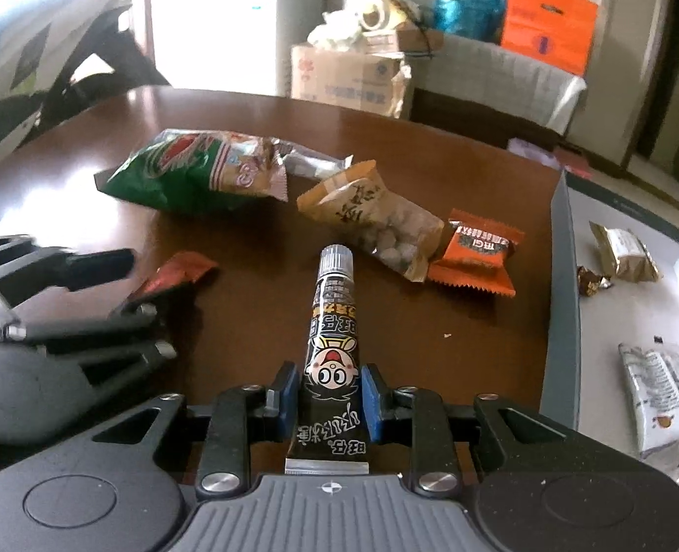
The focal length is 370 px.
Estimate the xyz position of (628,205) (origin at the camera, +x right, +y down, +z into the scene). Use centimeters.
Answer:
(28.5, -7.2, 27.6)

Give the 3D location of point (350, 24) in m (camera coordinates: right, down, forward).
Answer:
(0.049, -1.040, 1.270)

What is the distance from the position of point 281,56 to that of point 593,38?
1.664m

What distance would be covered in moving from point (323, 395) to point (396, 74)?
140.2cm

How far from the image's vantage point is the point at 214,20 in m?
1.487

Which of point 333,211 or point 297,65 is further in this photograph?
point 297,65

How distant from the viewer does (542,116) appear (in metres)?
1.404

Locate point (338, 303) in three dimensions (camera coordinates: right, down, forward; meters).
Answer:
(0.000, 0.012, 0.166)

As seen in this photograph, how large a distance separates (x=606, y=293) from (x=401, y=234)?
0.541 feet

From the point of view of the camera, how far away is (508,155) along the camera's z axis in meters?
0.401

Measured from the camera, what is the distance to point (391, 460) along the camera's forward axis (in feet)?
0.406

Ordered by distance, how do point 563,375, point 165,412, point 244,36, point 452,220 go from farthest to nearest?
point 244,36, point 452,220, point 563,375, point 165,412

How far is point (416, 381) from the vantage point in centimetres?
17.4

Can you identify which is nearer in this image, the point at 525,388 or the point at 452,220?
the point at 525,388

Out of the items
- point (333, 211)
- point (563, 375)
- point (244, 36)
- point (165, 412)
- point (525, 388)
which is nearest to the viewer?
point (165, 412)

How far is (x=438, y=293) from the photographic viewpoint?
0.220m

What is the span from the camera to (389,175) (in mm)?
325

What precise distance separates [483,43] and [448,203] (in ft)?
4.979

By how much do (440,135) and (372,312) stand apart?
30.4 centimetres

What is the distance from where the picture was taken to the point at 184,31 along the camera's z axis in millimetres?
1574

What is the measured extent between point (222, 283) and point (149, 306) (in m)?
0.066

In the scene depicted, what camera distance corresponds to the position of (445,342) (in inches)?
7.58

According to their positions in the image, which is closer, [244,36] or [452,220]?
[452,220]
